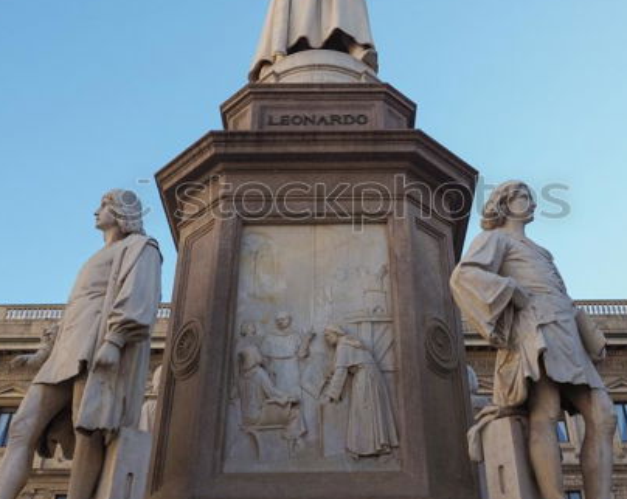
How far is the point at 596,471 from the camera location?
18.4 feet

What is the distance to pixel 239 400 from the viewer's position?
6.49m

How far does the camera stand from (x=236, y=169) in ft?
25.3

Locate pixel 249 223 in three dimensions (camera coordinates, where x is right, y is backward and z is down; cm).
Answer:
(-55, -744, -22)

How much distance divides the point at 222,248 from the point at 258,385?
130 centimetres

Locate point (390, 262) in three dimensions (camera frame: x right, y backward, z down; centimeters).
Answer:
(63, -713, 11)

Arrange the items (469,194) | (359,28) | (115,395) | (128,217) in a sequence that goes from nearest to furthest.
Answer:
(115,395) < (128,217) < (469,194) < (359,28)

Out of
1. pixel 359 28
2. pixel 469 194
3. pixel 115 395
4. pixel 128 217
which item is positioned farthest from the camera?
pixel 359 28

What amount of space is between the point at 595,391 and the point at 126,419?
3059mm

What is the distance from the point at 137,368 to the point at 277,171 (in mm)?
2509

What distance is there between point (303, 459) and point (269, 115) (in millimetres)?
3622

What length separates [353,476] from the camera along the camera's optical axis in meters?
6.07

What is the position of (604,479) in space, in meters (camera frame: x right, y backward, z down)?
(1.86, -5.58, 1.47)

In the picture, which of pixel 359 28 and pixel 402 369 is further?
pixel 359 28

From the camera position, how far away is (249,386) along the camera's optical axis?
6526 millimetres

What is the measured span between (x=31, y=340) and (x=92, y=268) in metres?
28.4

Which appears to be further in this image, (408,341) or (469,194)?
(469,194)

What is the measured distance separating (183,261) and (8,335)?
28.0 m

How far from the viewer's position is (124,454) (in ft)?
18.3

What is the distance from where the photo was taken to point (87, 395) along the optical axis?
557cm

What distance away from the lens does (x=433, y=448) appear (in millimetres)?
6263

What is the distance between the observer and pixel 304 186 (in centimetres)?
758

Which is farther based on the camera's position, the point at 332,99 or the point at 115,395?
the point at 332,99
